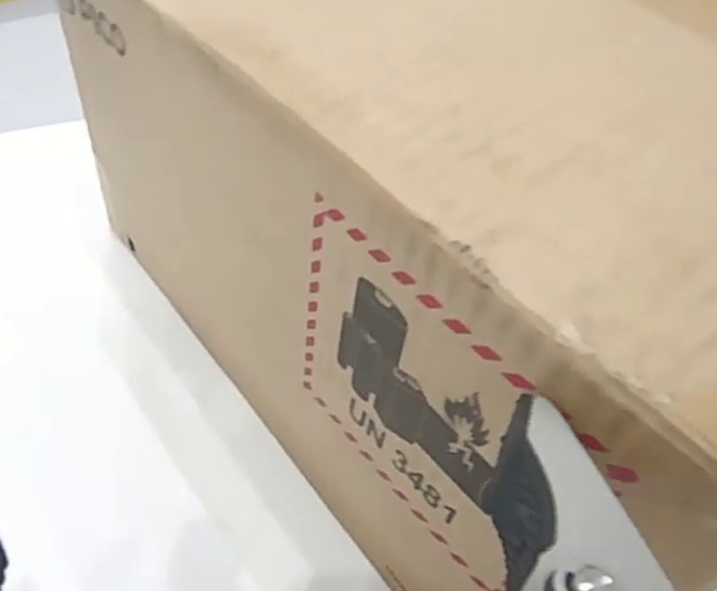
### For this image, is the hazard label at [418, 415] less than 7cm away from the camera?
a: No
b: Yes
a

### Give me the depth of point [221, 188].
a: 20cm
b: 42cm
a

### Measure the straight-line distance from the hazard label at [418, 415] to point [676, 272].
a: 10cm
b: 15cm
c: 23cm
d: 7cm
d

